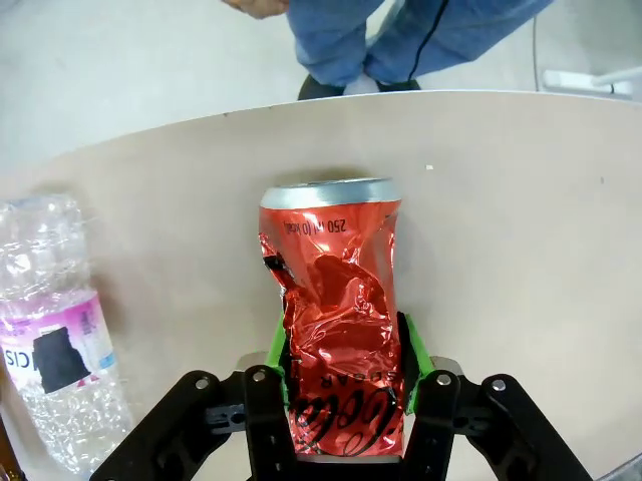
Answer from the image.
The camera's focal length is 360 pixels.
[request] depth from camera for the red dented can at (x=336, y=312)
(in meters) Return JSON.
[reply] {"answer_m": 0.116}
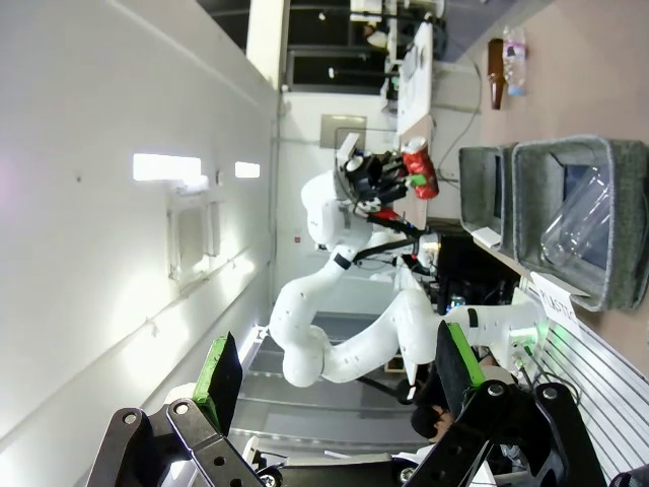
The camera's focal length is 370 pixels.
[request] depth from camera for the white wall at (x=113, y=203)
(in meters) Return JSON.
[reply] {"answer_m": 1.933}
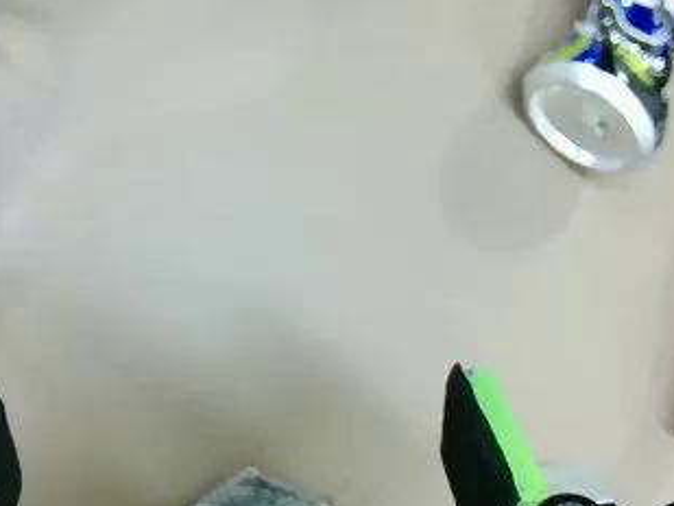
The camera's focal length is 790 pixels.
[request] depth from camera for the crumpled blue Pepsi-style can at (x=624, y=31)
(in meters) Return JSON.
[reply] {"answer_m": 0.250}
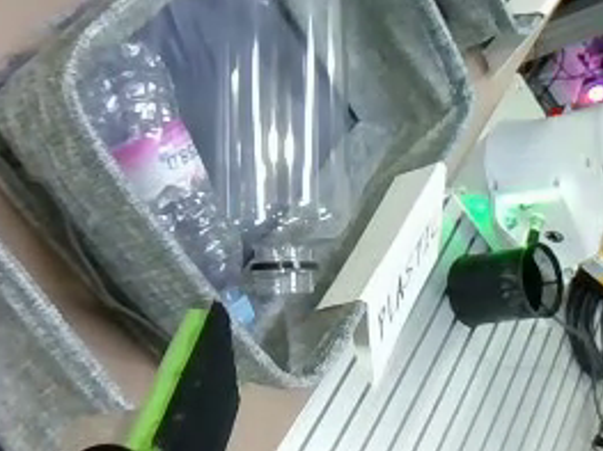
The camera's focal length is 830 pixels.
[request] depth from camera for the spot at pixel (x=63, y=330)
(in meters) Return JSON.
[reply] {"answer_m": 0.347}
